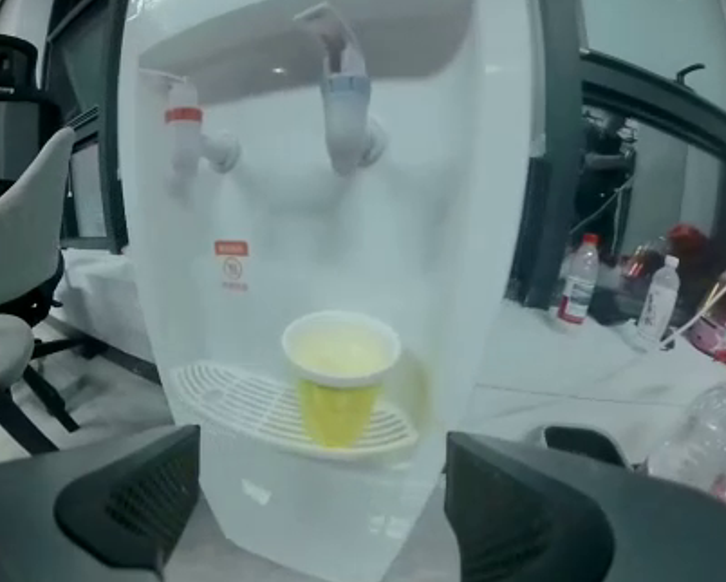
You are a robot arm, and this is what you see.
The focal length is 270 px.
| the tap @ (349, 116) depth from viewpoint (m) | 0.123 |
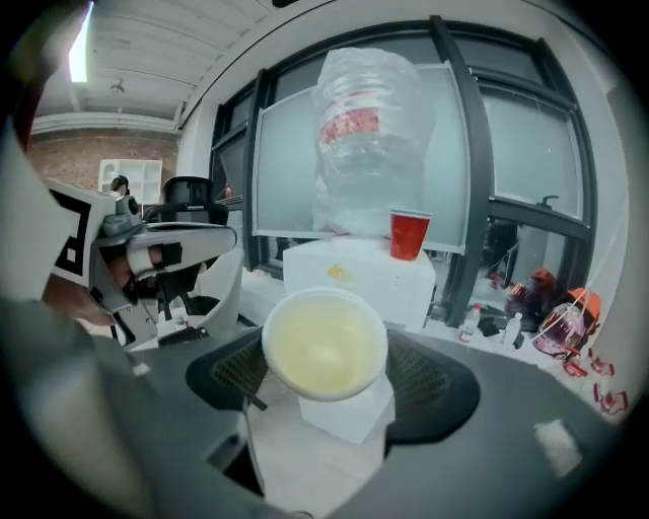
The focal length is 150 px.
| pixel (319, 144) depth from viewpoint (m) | 0.302 |
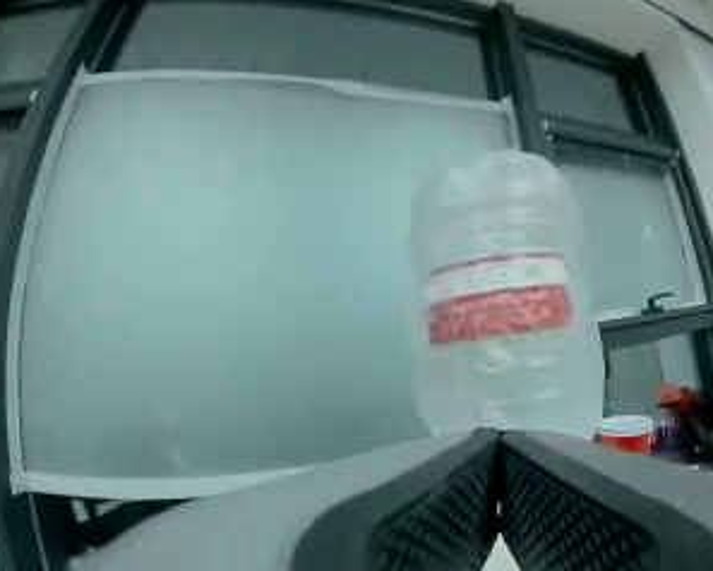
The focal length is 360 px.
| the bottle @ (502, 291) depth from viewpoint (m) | 0.448 |
